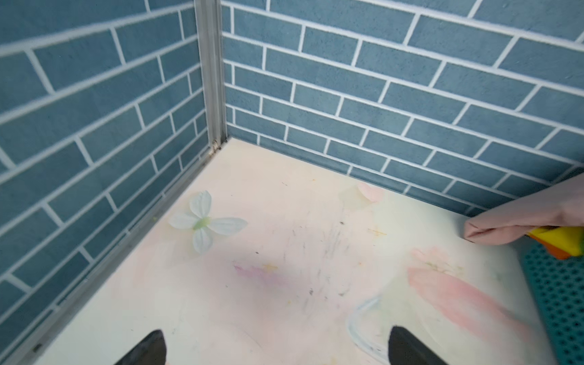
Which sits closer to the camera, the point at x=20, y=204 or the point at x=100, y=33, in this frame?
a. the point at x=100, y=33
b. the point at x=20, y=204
b.
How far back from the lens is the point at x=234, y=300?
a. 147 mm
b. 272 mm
b.
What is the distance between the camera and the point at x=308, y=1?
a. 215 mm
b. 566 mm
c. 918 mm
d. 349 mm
d.
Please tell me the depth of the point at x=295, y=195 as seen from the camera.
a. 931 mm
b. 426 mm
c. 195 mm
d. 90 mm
b.
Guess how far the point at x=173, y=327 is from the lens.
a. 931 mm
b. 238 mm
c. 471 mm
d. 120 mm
b.
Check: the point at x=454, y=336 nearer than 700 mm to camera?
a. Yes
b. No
a.
